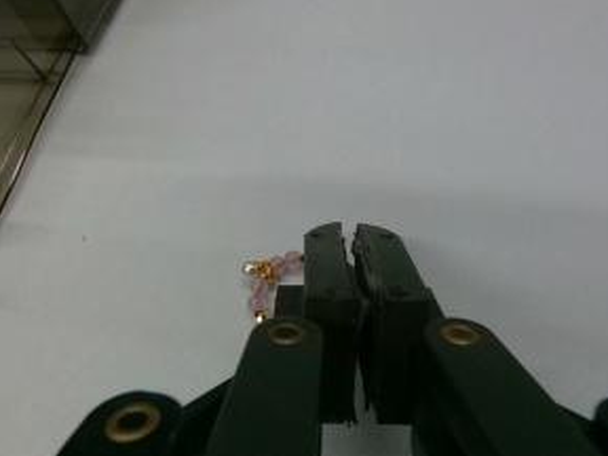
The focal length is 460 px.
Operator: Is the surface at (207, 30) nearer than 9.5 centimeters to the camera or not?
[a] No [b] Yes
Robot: [a]
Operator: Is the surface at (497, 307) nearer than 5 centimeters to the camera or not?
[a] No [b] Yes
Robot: [a]
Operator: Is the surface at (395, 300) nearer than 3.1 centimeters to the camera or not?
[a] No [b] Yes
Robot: [a]
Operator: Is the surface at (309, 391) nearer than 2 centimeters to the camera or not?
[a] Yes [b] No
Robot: [b]
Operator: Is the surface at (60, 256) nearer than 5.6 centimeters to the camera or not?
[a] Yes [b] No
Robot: [b]
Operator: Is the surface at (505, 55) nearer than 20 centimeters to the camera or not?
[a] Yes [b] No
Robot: [a]
